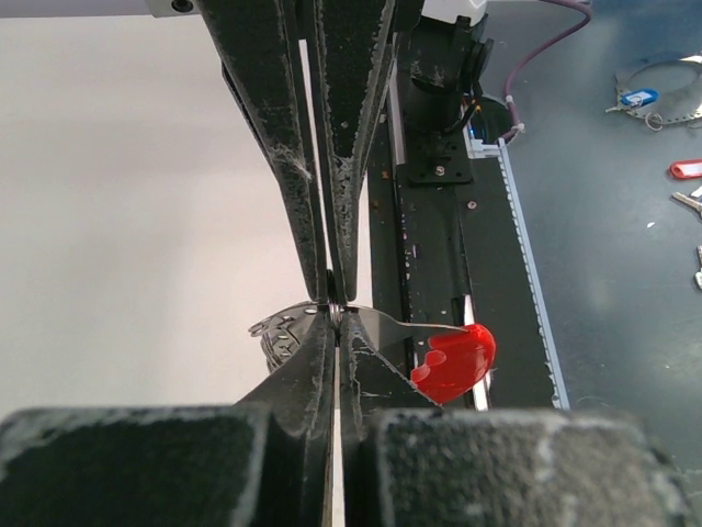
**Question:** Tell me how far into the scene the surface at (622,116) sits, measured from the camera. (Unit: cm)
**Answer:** around 57.7 cm

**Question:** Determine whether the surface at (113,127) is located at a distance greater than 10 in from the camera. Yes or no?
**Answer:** yes

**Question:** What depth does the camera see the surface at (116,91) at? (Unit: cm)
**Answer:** around 60.9 cm

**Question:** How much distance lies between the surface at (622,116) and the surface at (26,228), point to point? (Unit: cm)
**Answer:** around 70.1 cm

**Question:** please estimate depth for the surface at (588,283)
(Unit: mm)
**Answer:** around 460 mm

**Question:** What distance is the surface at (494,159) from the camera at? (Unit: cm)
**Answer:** around 54.0 cm

